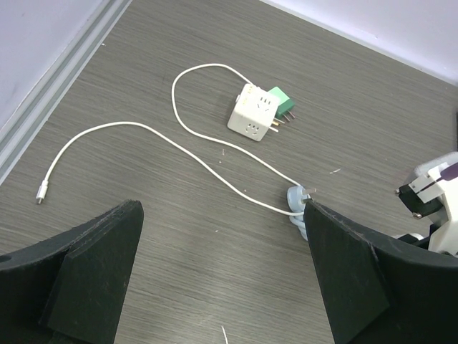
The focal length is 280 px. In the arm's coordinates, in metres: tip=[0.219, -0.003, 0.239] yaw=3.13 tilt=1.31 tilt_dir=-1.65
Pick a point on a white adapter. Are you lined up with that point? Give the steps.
White adapter: at (256, 105)
Where the gripper would land, going straight down: (184, 260)
Offset right in the image ≈ 0.084 m
Offset up in the image ≈ 0.204 m
Image right, in the arm's axes = (cos(yaw), sin(yaw)) = (cos(3.13), sin(3.13)) = (-1.000, 0.012)
Image up, in the arm's axes = (-sin(yaw), cos(yaw)) = (-0.012, -1.000)
Move = offset right × image right + offset up × image up = 0.084 × (-1.000, 0.012) + 0.204 × (-0.012, -1.000) = (-0.086, -0.203) m
New position = tip + move = (0.219, -0.003) + (-0.086, -0.203) = (0.133, -0.206) m
Distance to move = √((-0.086)² + (-0.203)²) = 0.220 m
Lined up (within 0.02 m)? 0.220 ≥ 0.02, so no
